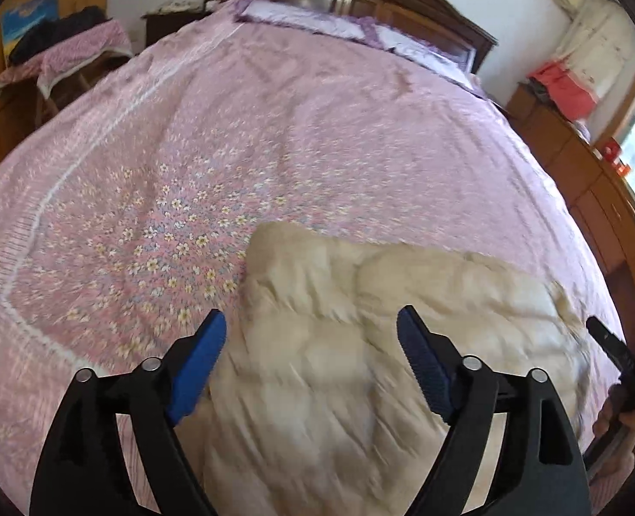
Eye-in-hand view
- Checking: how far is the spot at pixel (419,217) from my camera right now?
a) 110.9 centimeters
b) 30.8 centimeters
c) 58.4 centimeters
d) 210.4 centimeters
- b
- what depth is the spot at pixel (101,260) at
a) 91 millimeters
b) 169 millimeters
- b
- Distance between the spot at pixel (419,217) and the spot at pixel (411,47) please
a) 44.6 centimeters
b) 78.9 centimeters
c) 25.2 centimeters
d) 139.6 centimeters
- d
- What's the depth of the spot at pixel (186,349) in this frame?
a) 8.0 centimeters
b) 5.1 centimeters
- a
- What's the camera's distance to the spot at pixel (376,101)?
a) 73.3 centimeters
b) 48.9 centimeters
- b
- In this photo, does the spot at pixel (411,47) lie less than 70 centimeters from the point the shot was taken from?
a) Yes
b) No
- b
